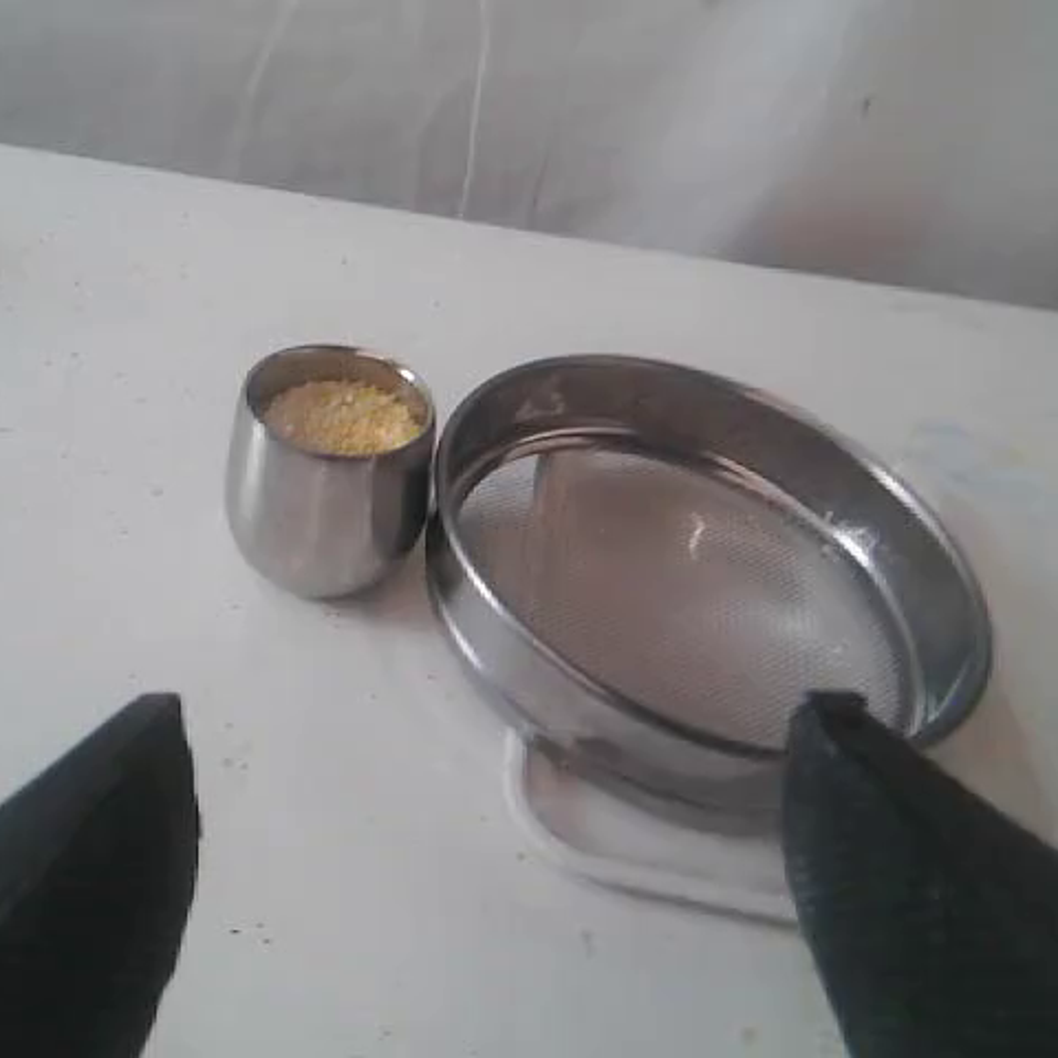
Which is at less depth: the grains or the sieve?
The sieve sits closer.
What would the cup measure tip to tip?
10 cm end to end.
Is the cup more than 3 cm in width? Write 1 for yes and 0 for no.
1
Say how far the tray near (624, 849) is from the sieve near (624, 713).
Somewhere around 5 cm.
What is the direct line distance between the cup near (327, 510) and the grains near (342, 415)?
Somewhere around 5 cm.
